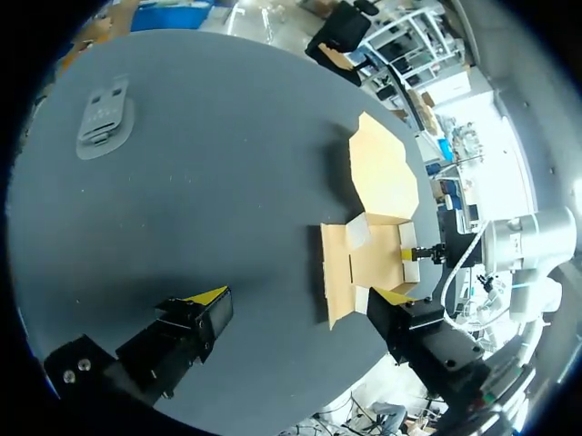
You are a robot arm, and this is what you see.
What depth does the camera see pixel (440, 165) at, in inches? About 127.0 inches from the camera.
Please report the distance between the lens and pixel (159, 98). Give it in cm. It's roughly 14.7 centimeters from the lens.
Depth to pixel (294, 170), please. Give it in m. Approximately 0.249 meters.
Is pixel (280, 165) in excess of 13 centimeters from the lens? yes
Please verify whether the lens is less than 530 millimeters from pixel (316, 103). yes
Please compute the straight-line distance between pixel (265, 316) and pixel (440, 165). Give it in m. Estimated: 4.590 meters.
